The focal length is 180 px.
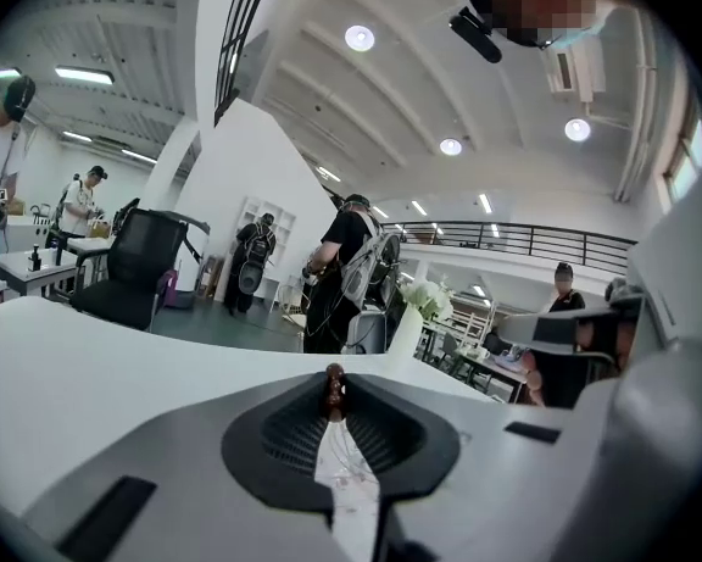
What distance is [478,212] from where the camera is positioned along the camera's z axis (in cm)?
680.2

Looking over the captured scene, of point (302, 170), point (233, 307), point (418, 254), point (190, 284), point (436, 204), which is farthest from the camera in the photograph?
point (436, 204)

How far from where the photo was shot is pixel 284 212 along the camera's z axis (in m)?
3.388

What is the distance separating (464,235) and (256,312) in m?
6.176

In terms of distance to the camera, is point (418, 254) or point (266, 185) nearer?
point (266, 185)

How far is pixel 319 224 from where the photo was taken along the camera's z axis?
401.7 cm

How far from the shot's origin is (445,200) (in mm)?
7086

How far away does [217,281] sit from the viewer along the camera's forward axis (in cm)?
260.1

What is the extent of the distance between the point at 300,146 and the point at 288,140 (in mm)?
5072

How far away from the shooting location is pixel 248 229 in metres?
2.470

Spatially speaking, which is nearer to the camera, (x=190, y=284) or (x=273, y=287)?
(x=190, y=284)

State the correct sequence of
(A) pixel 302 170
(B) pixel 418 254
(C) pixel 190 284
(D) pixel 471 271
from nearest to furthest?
(C) pixel 190 284
(A) pixel 302 170
(D) pixel 471 271
(B) pixel 418 254

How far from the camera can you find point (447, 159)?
18.205ft

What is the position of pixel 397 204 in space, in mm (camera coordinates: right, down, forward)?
(2402, -3874, 8859)

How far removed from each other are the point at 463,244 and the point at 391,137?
453.2 centimetres

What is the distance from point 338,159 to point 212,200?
6.660m

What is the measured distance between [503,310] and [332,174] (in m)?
10.863

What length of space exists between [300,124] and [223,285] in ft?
22.780

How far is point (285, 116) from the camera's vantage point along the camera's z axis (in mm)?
5356

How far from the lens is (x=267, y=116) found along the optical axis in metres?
2.806

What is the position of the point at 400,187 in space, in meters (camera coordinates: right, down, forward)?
(2.132, -3.972, 7.269)

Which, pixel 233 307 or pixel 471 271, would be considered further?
pixel 471 271

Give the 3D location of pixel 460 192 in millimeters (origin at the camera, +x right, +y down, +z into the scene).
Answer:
(3705, -2979, 5450)
